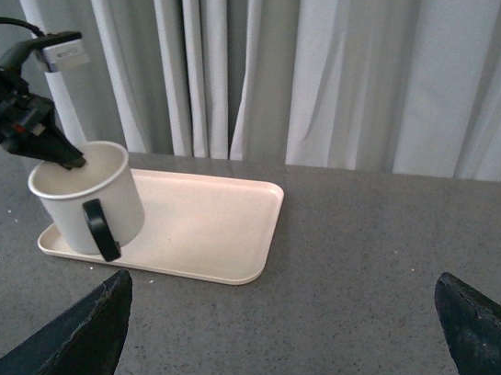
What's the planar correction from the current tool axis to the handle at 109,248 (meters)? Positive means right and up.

[-0.152, -0.154]

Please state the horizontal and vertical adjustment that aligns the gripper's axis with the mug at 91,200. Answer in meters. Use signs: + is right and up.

[-0.168, -0.110]

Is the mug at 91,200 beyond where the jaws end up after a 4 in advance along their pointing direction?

Yes.

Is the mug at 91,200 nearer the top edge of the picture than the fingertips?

Yes.

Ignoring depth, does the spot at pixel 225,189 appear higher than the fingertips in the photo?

Yes.

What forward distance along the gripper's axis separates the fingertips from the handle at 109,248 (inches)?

8.4

